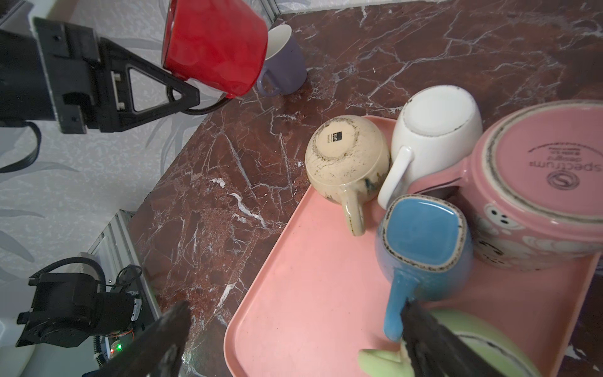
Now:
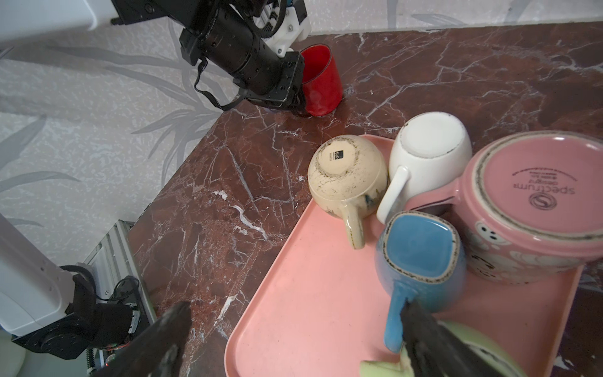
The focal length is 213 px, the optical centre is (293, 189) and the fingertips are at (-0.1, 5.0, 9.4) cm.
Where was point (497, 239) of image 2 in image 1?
[508, 223]
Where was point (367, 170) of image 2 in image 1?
[367, 152]
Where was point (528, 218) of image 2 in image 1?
[545, 199]
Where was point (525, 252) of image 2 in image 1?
[541, 237]
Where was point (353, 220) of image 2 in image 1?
[352, 206]
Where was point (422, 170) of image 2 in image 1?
[426, 150]
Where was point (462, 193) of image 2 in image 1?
[470, 174]
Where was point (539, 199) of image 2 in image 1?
[559, 178]
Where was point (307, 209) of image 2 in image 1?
[305, 196]
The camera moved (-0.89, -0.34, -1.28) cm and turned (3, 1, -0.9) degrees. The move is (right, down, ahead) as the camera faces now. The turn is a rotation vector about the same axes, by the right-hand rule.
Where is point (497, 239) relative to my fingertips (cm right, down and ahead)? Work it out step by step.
In image 1: (508, 223)
Lens distortion: small
Without the rotation = (508, 223) rotated by (-3, -1, 0.9) degrees = (502, 237)
Disparity in x = 502 - 497 = 5 px, too small to triangulate
Depth by eye: about 14.6 cm
Right of the camera: about 14.0 cm
Down from the camera: about 3.2 cm
Offset = (right, down, depth) - fingertips = (14.0, 3.2, 14.6) - (-0.1, 5.0, 9.4) = (14.1, -1.8, 5.2) cm
Between the fingers? no
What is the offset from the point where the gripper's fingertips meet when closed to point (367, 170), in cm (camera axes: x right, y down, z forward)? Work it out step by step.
In image 1: (367, 152)
Lens distortion: small
Without the rotation = (367, 152) rotated by (-3, -1, 0.9) degrees = (363, 165)
Disparity in y = 165 - 170 = -5 px, too small to triangulate
Depth by eye: about 23.7 cm
Right of the camera = (x - centre x) * depth / focal length = (367 - 293) * 23.7 / 213 = 8.2 cm
Down from the camera = (y - centre y) * depth / focal length = (170 - 189) * 23.7 / 213 = -2.1 cm
Offset = (right, down, depth) - fingertips = (8.2, -2.1, 23.7) - (-0.1, 5.0, 9.4) = (8.3, -7.1, 14.3) cm
Between the fingers? no
